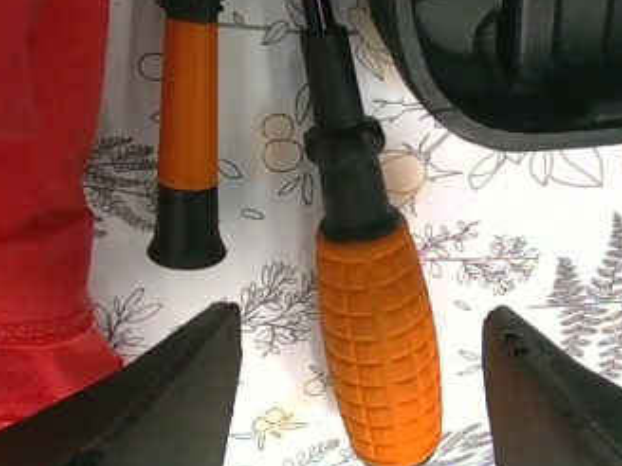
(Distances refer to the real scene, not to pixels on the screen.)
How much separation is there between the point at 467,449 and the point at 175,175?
0.420ft

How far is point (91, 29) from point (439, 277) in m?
0.10

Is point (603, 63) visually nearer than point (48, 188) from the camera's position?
No

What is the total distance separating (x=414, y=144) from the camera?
16.7 centimetres

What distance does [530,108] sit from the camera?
0.468ft

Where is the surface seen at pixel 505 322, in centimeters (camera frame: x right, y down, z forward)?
(3.6, 1.7, 13.3)

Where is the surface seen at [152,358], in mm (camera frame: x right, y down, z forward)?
(-24, 19, 115)

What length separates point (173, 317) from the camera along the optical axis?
0.17 m

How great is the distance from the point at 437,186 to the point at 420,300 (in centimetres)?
3.0

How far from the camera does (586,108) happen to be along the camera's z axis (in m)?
0.14

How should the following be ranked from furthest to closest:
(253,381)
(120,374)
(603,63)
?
(253,381) > (603,63) > (120,374)

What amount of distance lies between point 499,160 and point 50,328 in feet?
0.35

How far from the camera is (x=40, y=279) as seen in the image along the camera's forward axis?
0.436 ft

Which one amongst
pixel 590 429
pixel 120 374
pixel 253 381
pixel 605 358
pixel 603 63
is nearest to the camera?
pixel 590 429

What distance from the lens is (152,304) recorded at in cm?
16.7

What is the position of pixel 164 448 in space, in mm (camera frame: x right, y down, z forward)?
(-19, 28, 100)

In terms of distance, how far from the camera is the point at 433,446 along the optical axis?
0.580 feet

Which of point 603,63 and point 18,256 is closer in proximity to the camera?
point 18,256

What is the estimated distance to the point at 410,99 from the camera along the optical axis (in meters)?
0.16

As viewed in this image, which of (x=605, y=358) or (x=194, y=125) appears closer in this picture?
(x=194, y=125)

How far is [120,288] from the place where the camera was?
16.3 cm

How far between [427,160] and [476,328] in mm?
54

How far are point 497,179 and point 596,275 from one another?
4.8cm
